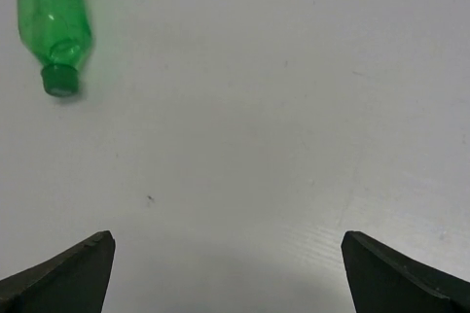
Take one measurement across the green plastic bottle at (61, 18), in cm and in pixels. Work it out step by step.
Real span ~ 6.1 cm
Opposite edges: (19, 22), (87, 17)
Span in pixels = sqrt((87 - 19)**2 + (22 - 17)**2) = 68 px
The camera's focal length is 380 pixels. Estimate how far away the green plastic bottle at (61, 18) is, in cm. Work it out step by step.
Distance = focal length * real span / span in pixels = 380 * 6.1 / 68 = 34.1 cm
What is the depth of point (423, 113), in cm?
30.0
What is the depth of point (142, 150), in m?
0.34
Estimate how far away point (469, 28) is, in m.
0.31
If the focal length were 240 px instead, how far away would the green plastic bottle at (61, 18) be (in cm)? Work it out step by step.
Distance = focal length * real span / span in pixels = 240 * 6.1 / 68 = 21.5 cm
